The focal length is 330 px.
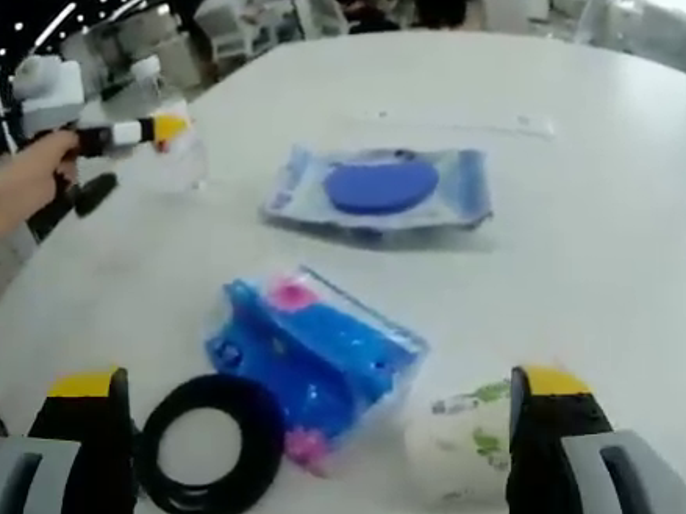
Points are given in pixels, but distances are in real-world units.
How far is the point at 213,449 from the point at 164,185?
37.7cm

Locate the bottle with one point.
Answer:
[178, 161]

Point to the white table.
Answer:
(622, 219)

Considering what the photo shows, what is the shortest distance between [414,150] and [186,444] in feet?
1.11

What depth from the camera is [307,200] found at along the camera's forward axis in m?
0.32

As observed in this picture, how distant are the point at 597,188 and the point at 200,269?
0.41 meters

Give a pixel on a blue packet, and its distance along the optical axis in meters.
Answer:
(313, 350), 0.190 meters

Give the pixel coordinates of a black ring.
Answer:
(208, 447)

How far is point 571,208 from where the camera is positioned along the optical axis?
25.6 centimetres

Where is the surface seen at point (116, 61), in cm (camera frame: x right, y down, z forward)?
(-347.4, -297.5, 356.7)

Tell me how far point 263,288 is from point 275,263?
0.03 meters

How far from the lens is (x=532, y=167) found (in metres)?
0.30

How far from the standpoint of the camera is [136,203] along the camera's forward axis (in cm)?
40.4

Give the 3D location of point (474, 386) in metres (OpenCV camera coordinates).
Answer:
(0.081, 0.081, 0.182)

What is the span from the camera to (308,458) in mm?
164

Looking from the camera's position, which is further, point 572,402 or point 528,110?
point 528,110

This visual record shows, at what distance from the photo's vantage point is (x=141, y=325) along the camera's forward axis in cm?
25.7

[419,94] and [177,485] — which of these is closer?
[177,485]

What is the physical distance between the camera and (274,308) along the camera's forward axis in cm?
20.6

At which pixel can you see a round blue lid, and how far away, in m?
(382,189), 0.297 m

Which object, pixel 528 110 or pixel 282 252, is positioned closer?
pixel 282 252

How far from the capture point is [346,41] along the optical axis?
80.1 centimetres
